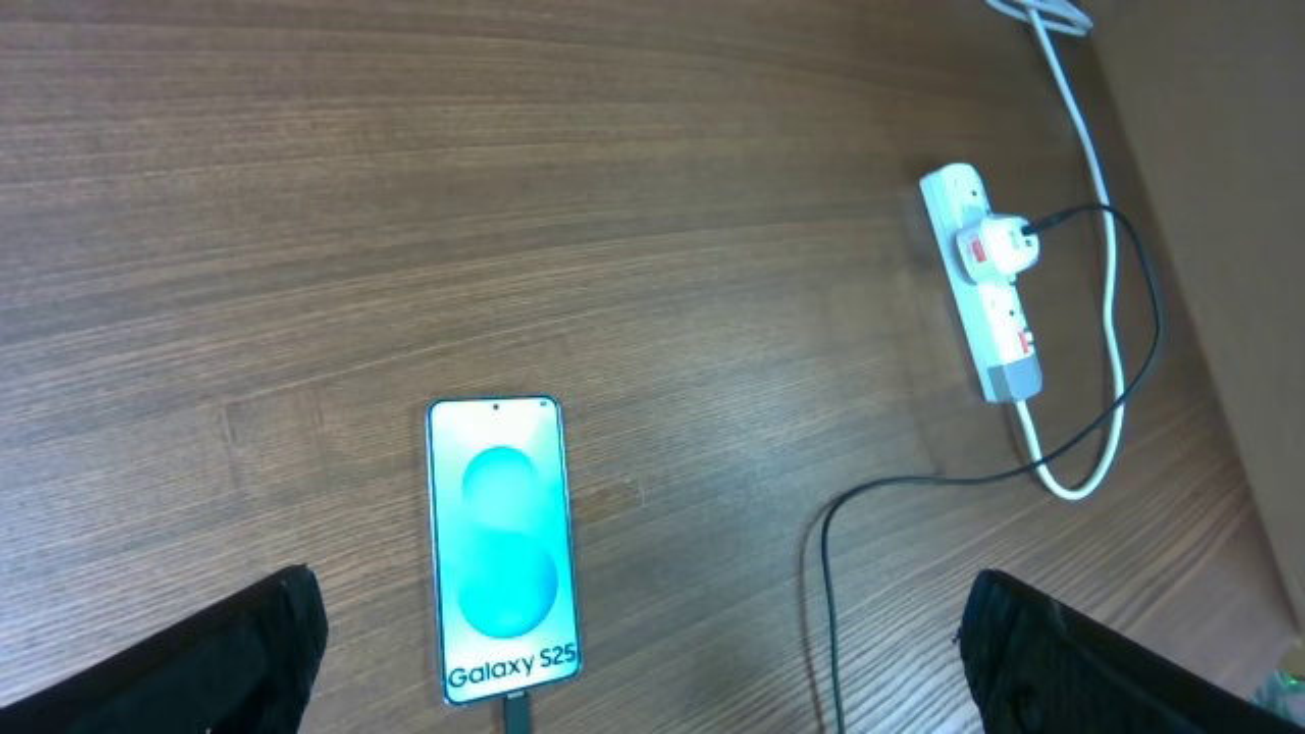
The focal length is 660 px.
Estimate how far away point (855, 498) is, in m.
0.459
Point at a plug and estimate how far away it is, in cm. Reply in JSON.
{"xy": [1000, 251], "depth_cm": 51.3}
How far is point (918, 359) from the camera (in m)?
0.520
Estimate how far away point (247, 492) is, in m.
0.290
